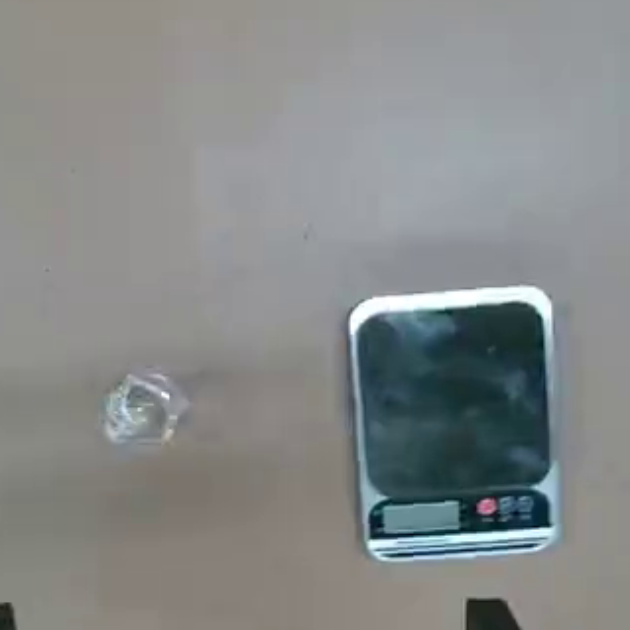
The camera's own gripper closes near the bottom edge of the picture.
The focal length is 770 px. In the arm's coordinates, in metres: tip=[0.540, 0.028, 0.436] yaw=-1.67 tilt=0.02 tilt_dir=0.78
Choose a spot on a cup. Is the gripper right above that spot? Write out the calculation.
Cup: pixel (142, 408)
Spot straight below the gripper: (289, 351)
Offset right in the image ≈ -0.113 m
Offset up in the image ≈ -0.044 m
Image right, in the arm's axes = (cos(yaw), sin(yaw)) = (cos(-1.67), sin(-1.67)) = (-0.099, -0.995)
Image up, in the arm's axes = (-sin(yaw), cos(yaw)) = (0.995, -0.099)
Move = offset right × image right + offset up × image up = -0.113 × (-0.099, -0.995) + (-0.044) × (0.995, -0.099) = (-0.033, 0.117) m
New position = tip + move = (0.540, 0.028) + (-0.033, 0.117) = (0.507, 0.145) m
Length of the move = √((-0.033)² + 0.117²) = 0.122 m
Lined up (within 0.02 m)? 0.122 ≥ 0.02, so no
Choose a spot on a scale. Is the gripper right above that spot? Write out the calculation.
Scale: pixel (453, 420)
Spot straight below the gripper: (289, 351)
Offset right in the image ≈ 0.122 m
Offset up in the image ≈ -0.050 m
Image right, in the arm's axes = (cos(yaw), sin(yaw)) = (cos(-1.67), sin(-1.67)) = (-0.099, -0.995)
Image up, in the arm's axes = (-sin(yaw), cos(yaw)) = (0.995, -0.099)
Move = offset right × image right + offset up × image up = 0.122 × (-0.099, -0.995) + (-0.050) × (0.995, -0.099) = (-0.062, -0.116) m
New position = tip + move = (0.540, 0.028) + (-0.062, -0.116) = (0.478, -0.088) m
Length of the move = √((-0.062)² + (-0.116)²) = 0.132 m
Lined up (within 0.02 m)? 0.132 ≥ 0.02, so no
